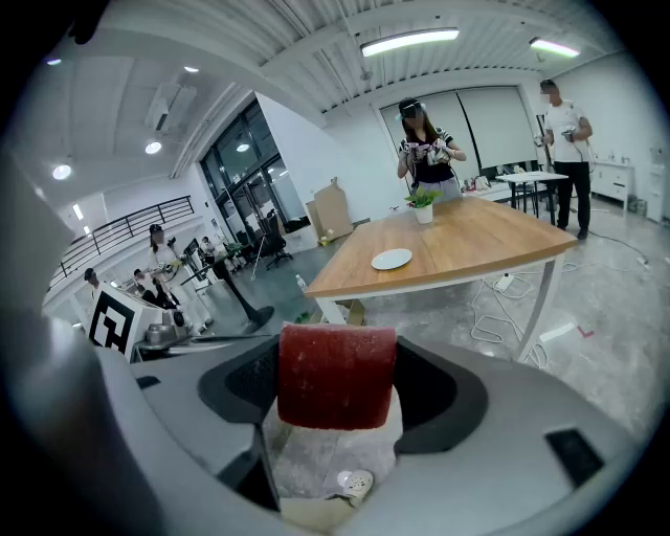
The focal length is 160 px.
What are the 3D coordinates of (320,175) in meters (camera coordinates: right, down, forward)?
(-0.416, -2.085, 3.424)

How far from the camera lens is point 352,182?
10.810ft

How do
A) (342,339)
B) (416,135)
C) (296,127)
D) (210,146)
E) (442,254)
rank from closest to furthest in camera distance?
(342,339) < (442,254) < (416,135) < (296,127) < (210,146)

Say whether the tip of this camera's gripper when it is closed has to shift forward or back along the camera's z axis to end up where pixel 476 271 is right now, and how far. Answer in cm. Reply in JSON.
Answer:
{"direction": "forward", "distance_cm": 26.6}

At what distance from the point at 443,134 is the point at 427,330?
4.982ft

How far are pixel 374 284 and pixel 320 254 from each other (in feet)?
8.576

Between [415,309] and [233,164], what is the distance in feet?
20.236

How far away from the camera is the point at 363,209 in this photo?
3.487 m

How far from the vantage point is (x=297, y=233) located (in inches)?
152.16

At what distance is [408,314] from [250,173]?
5367 mm

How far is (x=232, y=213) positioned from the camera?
4968mm

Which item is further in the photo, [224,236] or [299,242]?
[224,236]

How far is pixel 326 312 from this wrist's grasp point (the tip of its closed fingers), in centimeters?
61.0

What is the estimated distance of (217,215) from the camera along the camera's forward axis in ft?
16.231

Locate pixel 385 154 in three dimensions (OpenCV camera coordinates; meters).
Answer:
(0.967, -2.253, 2.804)

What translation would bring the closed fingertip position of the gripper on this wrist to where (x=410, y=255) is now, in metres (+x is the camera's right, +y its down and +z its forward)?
(0.267, -0.082, 0.435)

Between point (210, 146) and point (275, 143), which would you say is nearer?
point (275, 143)

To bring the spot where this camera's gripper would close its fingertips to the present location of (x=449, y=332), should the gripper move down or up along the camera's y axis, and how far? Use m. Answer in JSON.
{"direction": "down", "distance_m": 0.443}

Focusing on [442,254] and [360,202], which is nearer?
[442,254]

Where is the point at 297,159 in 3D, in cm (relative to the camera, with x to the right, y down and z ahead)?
(-99.3, -254.8, 339.3)

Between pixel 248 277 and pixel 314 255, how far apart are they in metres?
1.844

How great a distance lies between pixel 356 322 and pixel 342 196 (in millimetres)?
3019

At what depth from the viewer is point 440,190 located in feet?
3.527

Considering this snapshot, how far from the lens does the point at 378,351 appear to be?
74 millimetres

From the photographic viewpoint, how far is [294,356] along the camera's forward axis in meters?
0.073

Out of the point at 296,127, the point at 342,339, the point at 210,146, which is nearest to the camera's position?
the point at 342,339

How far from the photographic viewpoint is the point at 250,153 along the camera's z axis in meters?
3.812
